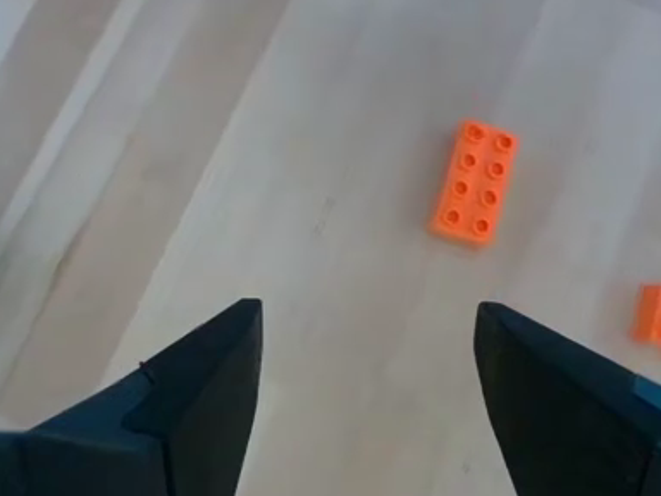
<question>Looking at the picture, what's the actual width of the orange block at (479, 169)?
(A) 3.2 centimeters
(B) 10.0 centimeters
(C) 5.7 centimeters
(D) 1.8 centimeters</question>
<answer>(A) 3.2 centimeters</answer>
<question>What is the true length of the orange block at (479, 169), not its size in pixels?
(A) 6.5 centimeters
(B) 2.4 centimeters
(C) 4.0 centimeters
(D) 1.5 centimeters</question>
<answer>(A) 6.5 centimeters</answer>
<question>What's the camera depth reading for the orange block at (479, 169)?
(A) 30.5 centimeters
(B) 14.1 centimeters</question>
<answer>(A) 30.5 centimeters</answer>
